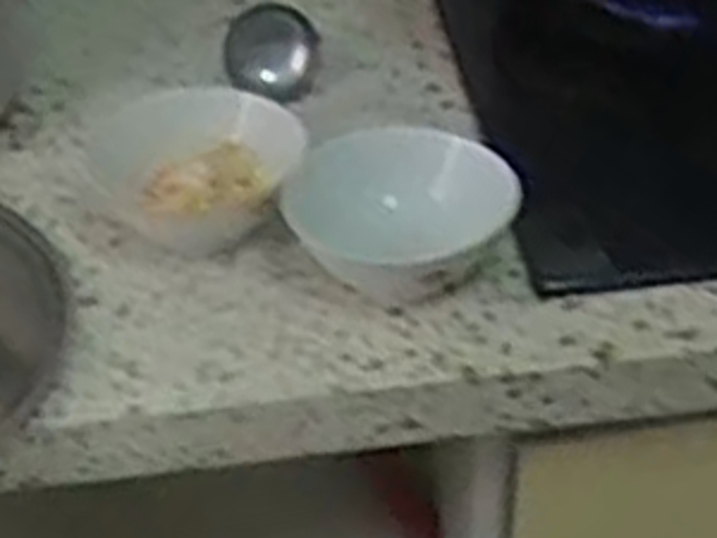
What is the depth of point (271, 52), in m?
1.042
